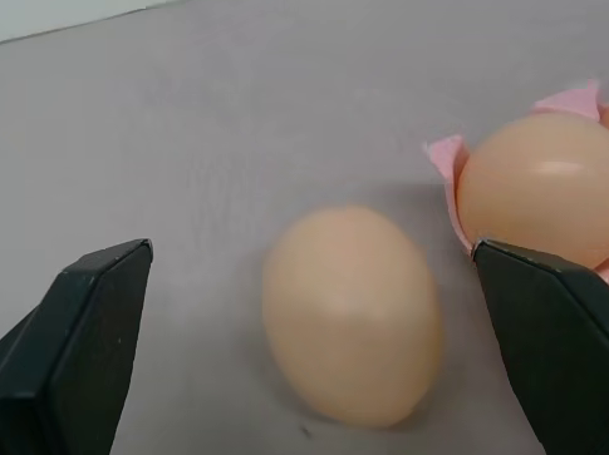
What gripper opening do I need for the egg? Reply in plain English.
3.5 centimetres or so.

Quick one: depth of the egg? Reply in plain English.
About 9.3 centimetres.

